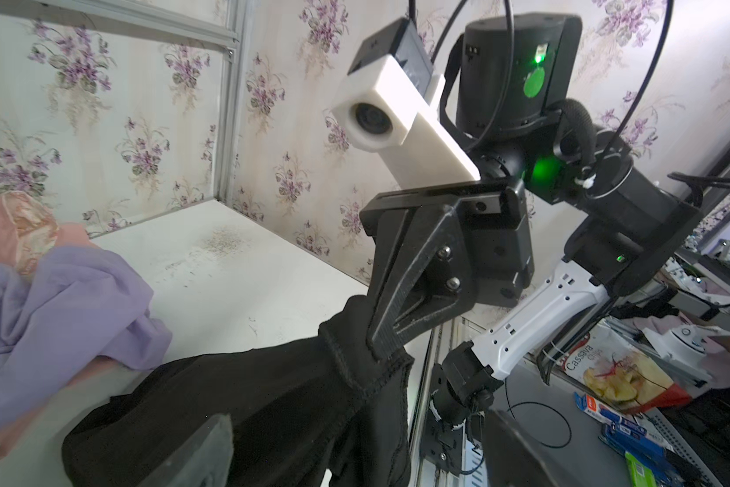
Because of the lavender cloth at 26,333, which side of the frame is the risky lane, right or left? left
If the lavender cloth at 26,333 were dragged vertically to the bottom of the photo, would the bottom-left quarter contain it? yes
